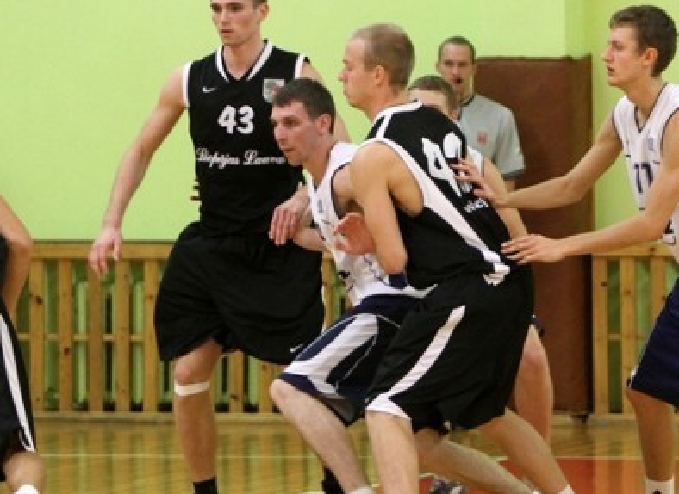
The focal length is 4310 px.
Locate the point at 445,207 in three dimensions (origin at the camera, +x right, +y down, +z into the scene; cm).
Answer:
(33, -12, 1345)

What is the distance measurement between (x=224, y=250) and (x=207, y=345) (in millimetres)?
370

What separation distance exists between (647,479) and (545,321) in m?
9.66

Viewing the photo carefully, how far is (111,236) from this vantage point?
1549cm

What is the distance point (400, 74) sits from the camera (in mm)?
13891

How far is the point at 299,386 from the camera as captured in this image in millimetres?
14430

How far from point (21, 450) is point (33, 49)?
13170mm

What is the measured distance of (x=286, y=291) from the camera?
15.6 meters

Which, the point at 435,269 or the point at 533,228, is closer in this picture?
the point at 435,269

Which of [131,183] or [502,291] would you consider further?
[131,183]

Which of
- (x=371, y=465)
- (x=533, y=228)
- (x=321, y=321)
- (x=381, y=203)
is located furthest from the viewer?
(x=533, y=228)

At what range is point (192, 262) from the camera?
51.6 ft

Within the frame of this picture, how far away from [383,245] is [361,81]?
84 cm

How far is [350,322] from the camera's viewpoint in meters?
14.6

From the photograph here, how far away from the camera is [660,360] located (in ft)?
46.5

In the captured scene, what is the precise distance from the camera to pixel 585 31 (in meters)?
24.5

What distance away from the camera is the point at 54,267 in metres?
25.9

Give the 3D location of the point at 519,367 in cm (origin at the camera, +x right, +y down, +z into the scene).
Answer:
(62, 42, 1491)

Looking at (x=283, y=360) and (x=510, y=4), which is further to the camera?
(x=510, y=4)

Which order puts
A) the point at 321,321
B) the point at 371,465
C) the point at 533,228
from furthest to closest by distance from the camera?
the point at 533,228 > the point at 371,465 > the point at 321,321

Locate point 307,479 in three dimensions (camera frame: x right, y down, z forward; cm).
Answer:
(-15, 107, 1975)

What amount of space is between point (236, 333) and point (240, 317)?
80mm

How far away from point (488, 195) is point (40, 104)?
1270 centimetres
